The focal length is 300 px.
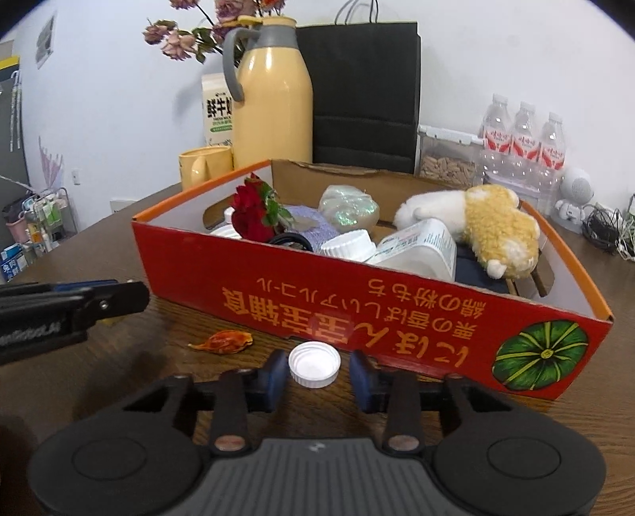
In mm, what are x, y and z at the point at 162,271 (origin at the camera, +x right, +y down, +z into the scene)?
(-116, -11, 198)

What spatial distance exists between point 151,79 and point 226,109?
0.513 metres

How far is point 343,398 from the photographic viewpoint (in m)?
0.154

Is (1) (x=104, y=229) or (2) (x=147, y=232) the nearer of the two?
(2) (x=147, y=232)

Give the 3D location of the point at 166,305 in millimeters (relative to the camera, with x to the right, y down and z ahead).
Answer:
(-123, 15, 216)

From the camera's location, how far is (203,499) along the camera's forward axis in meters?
0.038

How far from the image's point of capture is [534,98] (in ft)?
1.243

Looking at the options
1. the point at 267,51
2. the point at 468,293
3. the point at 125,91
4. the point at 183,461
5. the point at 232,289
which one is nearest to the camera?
the point at 183,461

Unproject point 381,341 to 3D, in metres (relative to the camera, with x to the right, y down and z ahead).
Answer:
(0.035, 0.030, 0.159)

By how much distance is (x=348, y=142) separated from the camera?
49.7cm

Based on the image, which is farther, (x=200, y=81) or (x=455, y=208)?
(x=200, y=81)

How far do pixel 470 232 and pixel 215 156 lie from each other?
15.51 inches

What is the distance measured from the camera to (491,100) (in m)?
0.427

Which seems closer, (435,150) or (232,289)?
(232,289)

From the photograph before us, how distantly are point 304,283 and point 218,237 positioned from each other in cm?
5.6

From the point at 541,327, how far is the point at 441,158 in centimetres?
40.7

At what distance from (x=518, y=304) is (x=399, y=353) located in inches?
2.82

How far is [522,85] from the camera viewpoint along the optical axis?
376 millimetres

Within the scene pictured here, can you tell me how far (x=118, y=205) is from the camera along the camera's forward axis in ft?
3.382

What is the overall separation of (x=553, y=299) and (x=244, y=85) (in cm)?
46.6

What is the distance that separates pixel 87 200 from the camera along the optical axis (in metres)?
1.132

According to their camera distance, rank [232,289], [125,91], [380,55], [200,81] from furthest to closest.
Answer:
[125,91], [200,81], [380,55], [232,289]

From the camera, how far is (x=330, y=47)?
412 mm
